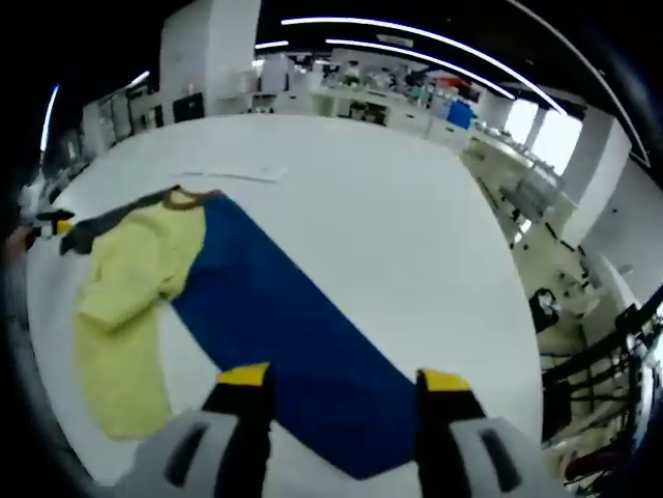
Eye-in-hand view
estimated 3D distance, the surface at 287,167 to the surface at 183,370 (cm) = 38.3
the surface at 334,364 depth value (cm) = 17.3
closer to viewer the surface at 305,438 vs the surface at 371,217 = surface at 305,438
